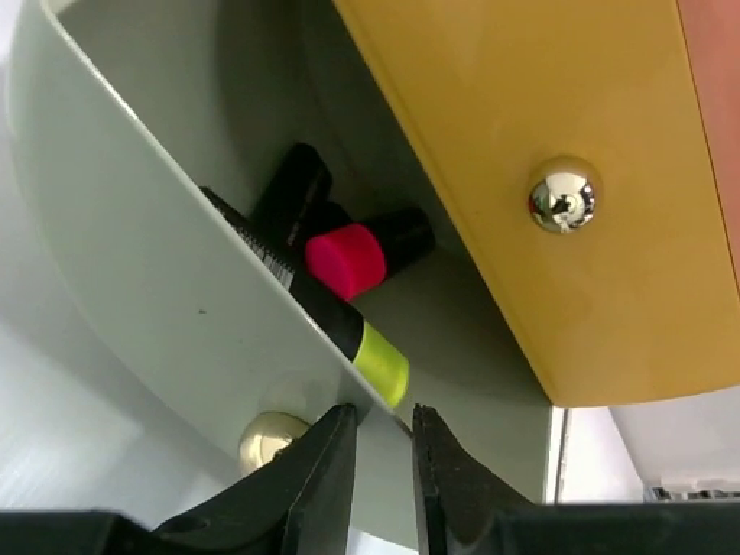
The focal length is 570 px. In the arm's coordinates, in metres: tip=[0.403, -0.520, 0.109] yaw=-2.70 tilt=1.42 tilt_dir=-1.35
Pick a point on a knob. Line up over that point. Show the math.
Knob: at (564, 195)
Spot straight below the gripper: (378, 418)
Offset right in the picture ≈ 0.020 m
Offset up in the picture ≈ 0.061 m
Picture right, in the arm's axes = (cos(yaw), sin(yaw)) = (cos(-2.70), sin(-2.70)) = (-0.904, -0.427)
Picture up, in the arm's axes = (-sin(yaw), cos(yaw)) = (0.427, -0.904)
Move = offset right × picture right + offset up × picture up = 0.020 × (-0.904, -0.427) + 0.061 × (0.427, -0.904) = (0.008, -0.064) m
Goal = tip + move = (0.403, -0.520) + (0.008, -0.064) = (0.411, -0.584) m
Distance to move = √(0.008² + (-0.064)²) = 0.064 m
Lined up already (within 0.02 m)? 0.064 ≥ 0.02, so no
